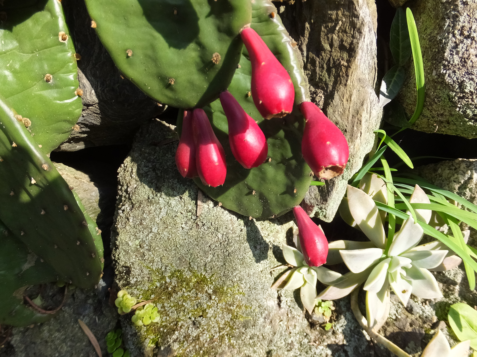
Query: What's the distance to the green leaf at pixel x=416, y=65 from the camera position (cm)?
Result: 23.2 centimetres
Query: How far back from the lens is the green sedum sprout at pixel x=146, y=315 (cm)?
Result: 23.5 centimetres
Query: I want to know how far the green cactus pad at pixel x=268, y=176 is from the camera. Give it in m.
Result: 0.220 metres
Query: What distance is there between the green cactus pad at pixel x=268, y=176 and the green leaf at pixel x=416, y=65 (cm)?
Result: 13.2 centimetres
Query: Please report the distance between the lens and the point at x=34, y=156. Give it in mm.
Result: 187 millimetres
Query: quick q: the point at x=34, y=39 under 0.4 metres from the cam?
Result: Yes
